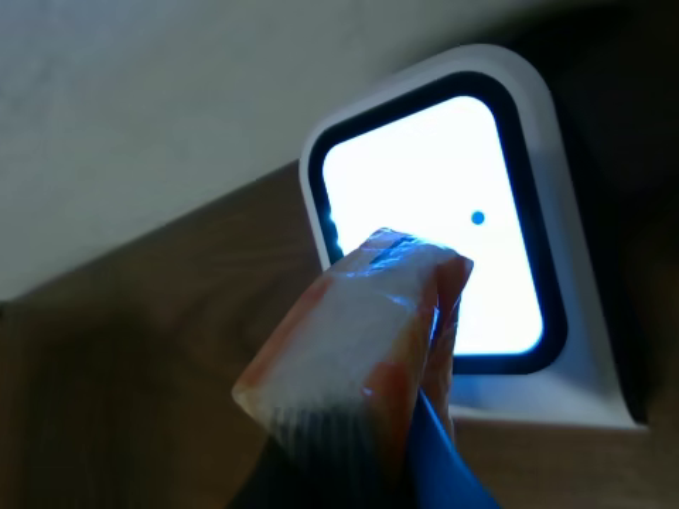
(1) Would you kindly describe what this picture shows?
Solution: A gripper holds a shiny plastic-wrapped item with white and orange-red colouring in front of a white device with a brightly lit window, on a dark brown wood-like surface beside a pale wall.
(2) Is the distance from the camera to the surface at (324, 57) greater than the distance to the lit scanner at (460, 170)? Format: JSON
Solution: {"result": true}
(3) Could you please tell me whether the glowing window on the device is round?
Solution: No, it is roughly rectangular with rounded corners.
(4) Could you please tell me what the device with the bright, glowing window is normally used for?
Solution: It looks like a scanner, which is normally used for reading barcodes on items.
